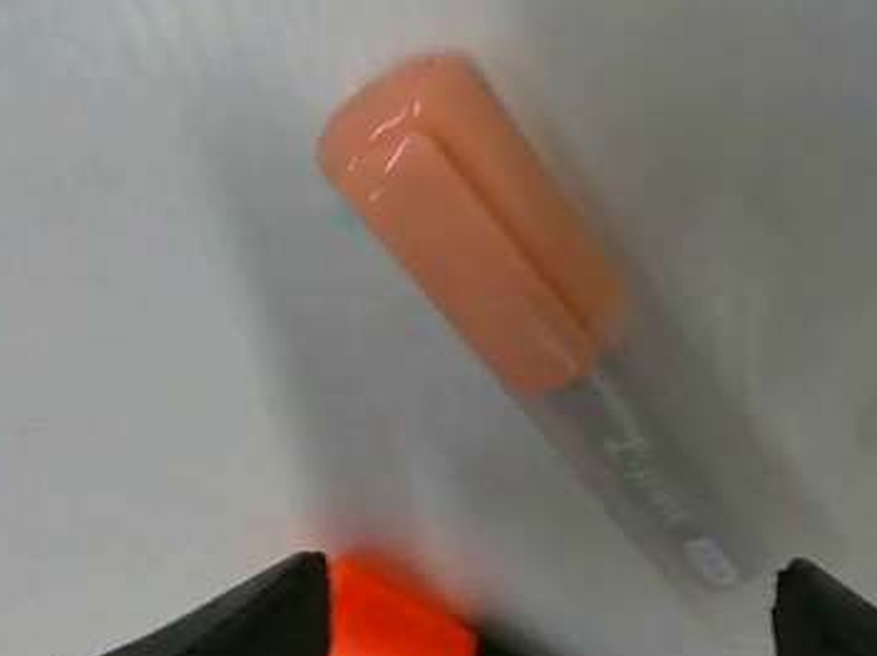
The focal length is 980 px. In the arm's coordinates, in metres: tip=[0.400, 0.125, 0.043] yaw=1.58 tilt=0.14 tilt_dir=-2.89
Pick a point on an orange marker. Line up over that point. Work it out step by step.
Orange marker: pixel (428, 157)
Where the gripper would land: (558, 454)
Offset right in the picture ≈ -0.012 m
Offset up in the picture ≈ 0.062 m
Picture right, in the arm's axes = (cos(yaw), sin(yaw)) = (cos(1.58), sin(1.58)) = (-0.009, 1.000)
Picture up, in the arm's axes = (-sin(yaw), cos(yaw)) = (-1.000, -0.009)
Move = offset right · picture right + offset up · picture up = -0.012 · (-0.009, 1.000) + 0.062 · (-1.000, -0.009) = (-0.062, -0.013) m
Goal = tip + move = (0.400, 0.125) + (-0.062, -0.013) = (0.338, 0.112) m
Length of the move = √((-0.062)² + (-0.013)²) = 0.063 m
Lined up before moving (within 0.02 m)? 0.063 ≥ 0.02, so no
